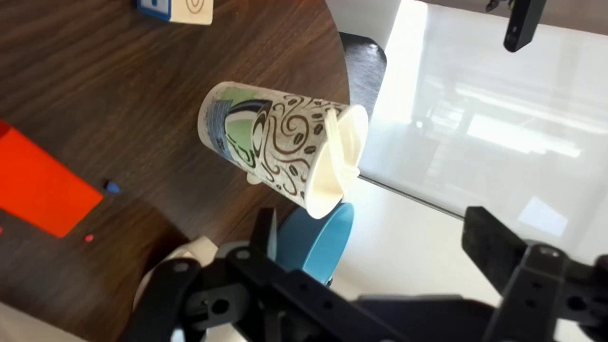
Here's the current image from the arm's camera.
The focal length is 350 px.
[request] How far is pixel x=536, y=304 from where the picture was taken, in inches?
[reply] About 3.3 inches
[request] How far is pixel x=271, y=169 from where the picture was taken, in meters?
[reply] About 0.239 meters
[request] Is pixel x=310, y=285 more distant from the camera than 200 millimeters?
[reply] Nope
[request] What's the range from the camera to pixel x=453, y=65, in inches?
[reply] About 63.7 inches
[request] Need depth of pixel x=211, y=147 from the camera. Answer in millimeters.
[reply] About 285 millimeters
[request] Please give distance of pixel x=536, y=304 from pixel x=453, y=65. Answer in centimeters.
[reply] About 174.1 centimeters
